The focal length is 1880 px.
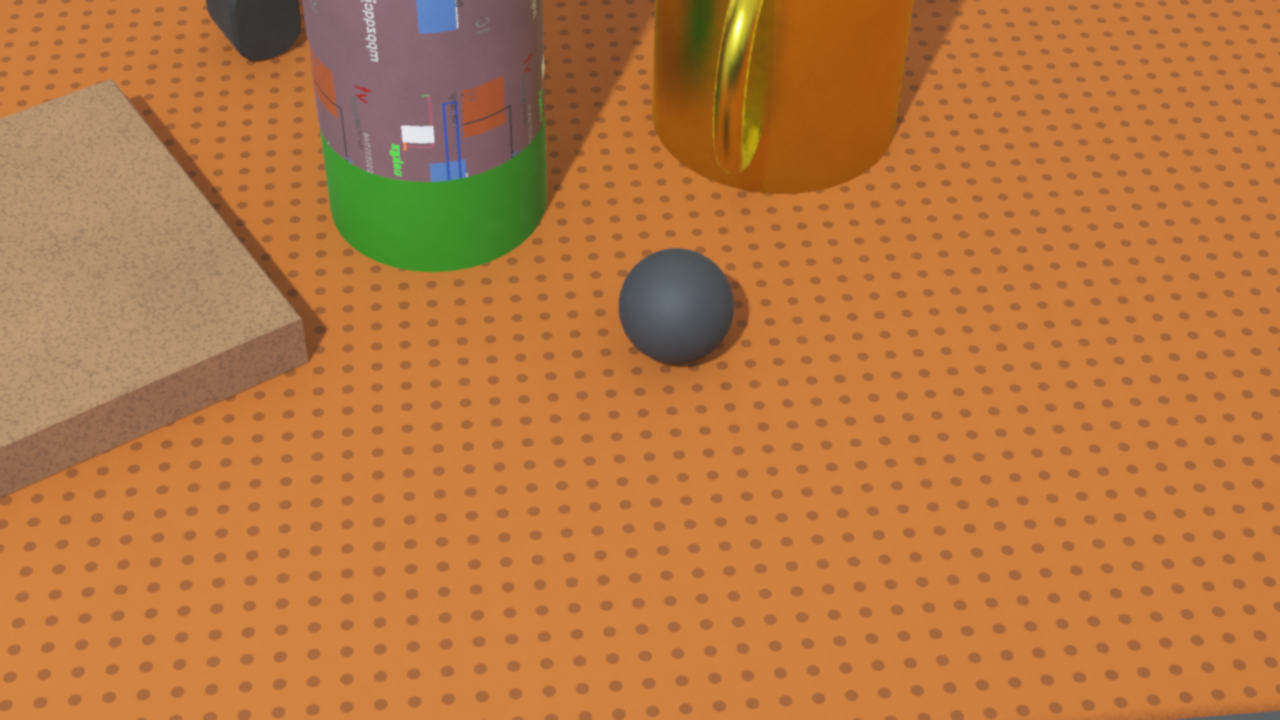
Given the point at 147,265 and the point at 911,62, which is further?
the point at 911,62

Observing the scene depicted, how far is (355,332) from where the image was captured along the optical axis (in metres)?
0.616

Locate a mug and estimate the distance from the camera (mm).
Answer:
[793,90], 636 mm

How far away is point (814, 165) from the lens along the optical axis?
26.02 inches

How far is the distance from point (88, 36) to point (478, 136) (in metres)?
0.211

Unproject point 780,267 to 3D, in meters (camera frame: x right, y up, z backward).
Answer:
(0.048, 0.032, -0.642)

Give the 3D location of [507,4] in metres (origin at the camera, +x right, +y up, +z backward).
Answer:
(-0.040, 0.108, -0.575)

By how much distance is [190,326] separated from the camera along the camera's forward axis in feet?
1.925

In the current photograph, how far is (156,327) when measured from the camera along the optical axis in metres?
0.586

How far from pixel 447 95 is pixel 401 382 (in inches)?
3.63

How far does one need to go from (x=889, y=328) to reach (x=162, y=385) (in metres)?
0.234

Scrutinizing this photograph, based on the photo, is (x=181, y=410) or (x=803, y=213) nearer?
(x=181, y=410)

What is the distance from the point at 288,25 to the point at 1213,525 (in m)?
0.381

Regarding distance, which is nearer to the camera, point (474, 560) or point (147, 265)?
point (474, 560)

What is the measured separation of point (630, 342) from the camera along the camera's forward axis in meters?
0.615

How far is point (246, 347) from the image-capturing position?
0.585m

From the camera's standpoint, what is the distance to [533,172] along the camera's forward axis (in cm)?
63.4

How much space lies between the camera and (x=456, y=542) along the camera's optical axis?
0.556 meters
